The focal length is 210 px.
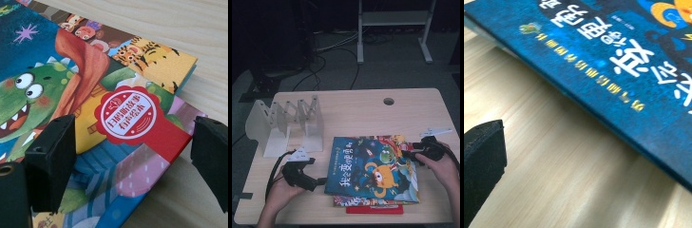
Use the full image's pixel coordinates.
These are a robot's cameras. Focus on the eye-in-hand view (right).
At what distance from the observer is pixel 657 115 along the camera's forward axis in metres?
0.125

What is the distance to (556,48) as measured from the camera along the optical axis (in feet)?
0.508

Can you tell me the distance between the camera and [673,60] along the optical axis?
16.4cm

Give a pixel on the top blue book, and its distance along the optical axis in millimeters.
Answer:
(647, 71), 153 millimeters

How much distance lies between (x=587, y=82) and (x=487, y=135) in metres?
0.079

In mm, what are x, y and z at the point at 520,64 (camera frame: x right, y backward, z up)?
(-53, -192, 45)

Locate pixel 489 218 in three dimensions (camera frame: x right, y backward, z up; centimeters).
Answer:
(-5.4, -12.6, -6.3)

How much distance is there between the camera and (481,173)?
0.232 feet

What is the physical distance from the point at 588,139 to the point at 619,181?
39 millimetres

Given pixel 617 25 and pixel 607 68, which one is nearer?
pixel 607 68

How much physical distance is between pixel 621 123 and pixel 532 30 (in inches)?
4.10

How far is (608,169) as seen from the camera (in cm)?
15.2

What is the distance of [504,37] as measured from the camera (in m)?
0.155

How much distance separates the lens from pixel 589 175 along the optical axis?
0.148 meters

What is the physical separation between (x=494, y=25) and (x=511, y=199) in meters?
0.130

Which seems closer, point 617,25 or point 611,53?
point 611,53

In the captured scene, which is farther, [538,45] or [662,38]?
[662,38]

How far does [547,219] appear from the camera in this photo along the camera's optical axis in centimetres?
13.0
